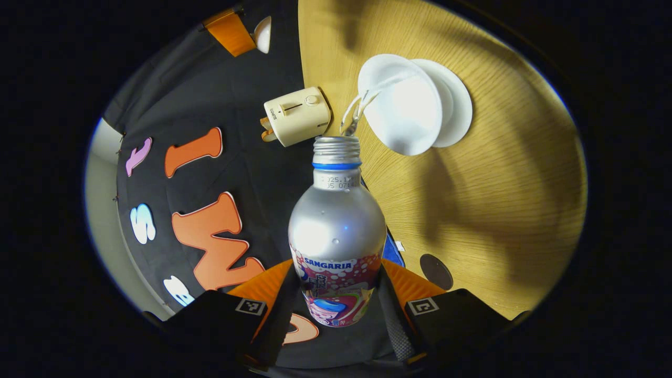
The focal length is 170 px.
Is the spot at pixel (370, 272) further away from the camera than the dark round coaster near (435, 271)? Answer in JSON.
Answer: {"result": false}
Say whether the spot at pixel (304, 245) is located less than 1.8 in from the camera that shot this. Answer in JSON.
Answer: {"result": false}
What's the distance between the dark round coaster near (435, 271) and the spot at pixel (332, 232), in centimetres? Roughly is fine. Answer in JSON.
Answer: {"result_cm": 27}
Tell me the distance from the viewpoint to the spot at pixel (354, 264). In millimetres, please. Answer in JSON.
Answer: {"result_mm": 88}
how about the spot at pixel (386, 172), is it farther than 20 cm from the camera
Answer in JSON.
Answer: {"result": true}
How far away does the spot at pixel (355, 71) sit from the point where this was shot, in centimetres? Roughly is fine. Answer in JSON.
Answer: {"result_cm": 20}
